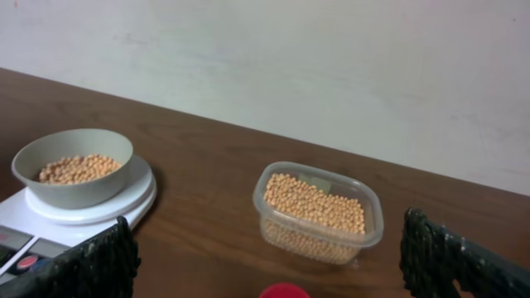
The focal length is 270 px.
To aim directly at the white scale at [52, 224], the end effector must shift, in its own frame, down.
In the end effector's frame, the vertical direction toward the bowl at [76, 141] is down.
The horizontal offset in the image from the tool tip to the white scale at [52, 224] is 23.9 cm to the left.
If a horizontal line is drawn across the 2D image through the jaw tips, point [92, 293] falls below it.
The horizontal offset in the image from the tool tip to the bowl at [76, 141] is 25.5 cm to the left.
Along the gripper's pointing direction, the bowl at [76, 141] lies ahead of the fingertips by 26.0 cm.
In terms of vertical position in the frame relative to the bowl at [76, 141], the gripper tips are further down.
